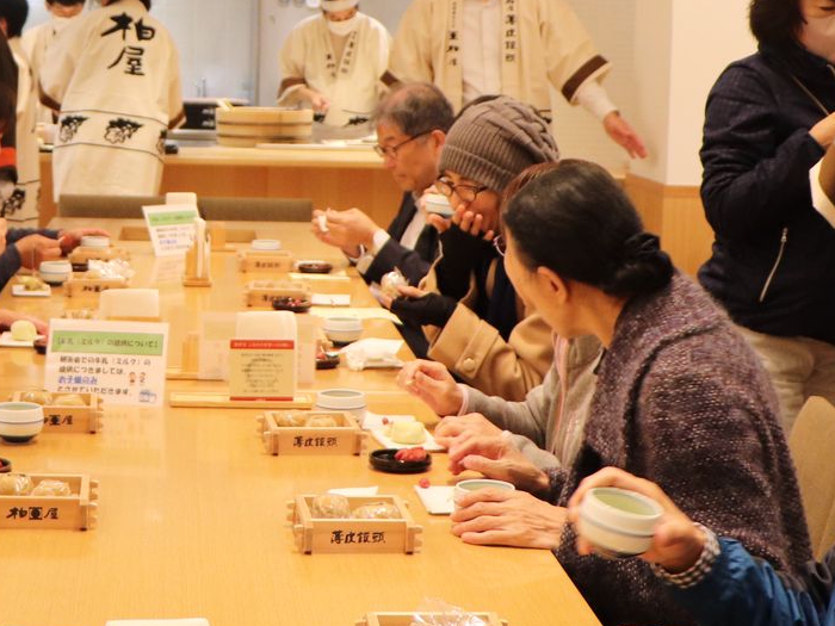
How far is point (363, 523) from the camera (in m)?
2.191
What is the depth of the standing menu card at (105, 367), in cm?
299.6
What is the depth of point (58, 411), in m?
2.830
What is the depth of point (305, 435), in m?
2.730
